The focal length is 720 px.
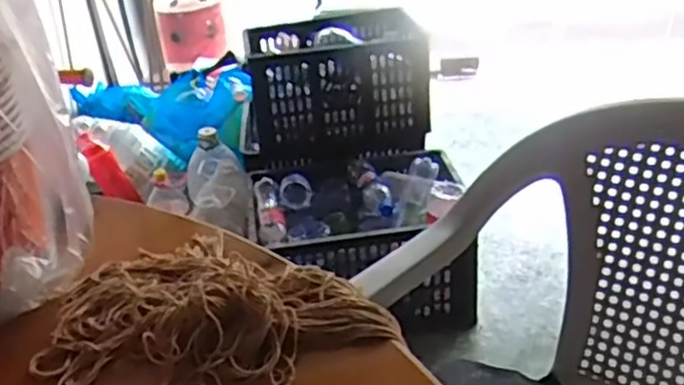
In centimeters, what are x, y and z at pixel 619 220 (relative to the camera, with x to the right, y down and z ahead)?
(33.8, 3.4, 89.3)

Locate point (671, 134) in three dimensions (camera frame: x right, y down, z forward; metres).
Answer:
(0.369, -0.065, 0.825)

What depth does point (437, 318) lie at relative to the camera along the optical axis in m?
1.64

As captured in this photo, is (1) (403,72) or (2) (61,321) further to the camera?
(1) (403,72)

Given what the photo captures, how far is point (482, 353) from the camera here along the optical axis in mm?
1596

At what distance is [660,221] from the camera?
2.851 ft

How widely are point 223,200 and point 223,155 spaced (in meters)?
0.16

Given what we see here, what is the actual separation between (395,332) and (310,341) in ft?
0.21

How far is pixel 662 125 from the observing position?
0.82 m

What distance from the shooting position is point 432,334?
5.297 ft

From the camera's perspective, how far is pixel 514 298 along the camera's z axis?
1723mm

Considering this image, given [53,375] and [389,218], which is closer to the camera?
[53,375]

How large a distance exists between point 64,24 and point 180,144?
0.67 m

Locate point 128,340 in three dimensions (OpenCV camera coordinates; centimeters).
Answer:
(-16.0, 11.1, 53.2)

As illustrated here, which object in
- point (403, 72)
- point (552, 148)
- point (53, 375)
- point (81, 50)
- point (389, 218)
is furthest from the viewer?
point (81, 50)

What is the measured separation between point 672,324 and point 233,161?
1137 millimetres

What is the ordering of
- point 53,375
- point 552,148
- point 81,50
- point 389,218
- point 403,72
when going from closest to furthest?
1. point 53,375
2. point 552,148
3. point 389,218
4. point 403,72
5. point 81,50

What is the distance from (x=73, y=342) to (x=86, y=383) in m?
0.05

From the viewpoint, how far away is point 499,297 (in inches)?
67.96

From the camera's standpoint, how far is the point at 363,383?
492 mm

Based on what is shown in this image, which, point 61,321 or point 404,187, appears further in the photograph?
point 404,187

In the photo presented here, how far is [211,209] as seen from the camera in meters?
1.63

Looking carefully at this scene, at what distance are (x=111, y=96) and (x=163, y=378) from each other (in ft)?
6.90
